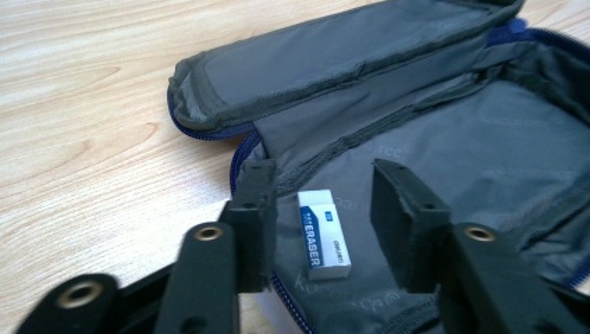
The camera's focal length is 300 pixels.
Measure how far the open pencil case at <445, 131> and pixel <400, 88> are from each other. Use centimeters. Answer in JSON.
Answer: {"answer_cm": 3.9}
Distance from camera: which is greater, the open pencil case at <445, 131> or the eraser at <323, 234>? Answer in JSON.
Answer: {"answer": "open pencil case"}
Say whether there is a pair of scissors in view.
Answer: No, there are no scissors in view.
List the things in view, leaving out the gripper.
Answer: Eraser, open zippered case, wooden surface.
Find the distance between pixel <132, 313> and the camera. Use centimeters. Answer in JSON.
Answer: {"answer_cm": 6.1}
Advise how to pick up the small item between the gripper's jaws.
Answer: Grip it gently by its two long sides and lift straight up, taking care not to snag the fabric beneath it.
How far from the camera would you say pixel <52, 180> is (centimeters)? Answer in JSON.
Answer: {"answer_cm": 17.6}
